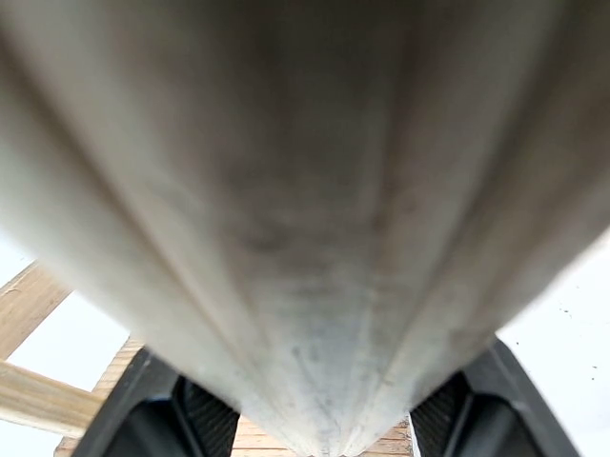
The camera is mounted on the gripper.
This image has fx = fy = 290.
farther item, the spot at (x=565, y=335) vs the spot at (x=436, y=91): the spot at (x=565, y=335)
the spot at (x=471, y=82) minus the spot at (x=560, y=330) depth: -18.6 cm
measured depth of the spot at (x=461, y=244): 4.7 cm
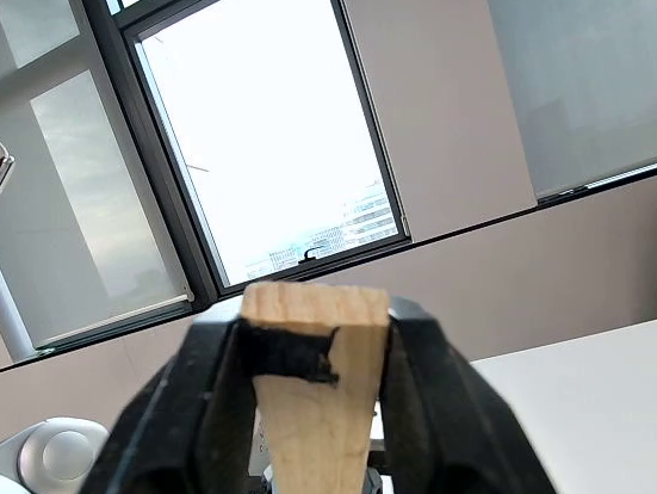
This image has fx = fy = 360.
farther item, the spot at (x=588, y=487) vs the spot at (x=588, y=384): the spot at (x=588, y=384)
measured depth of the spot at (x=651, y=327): 71.3 cm
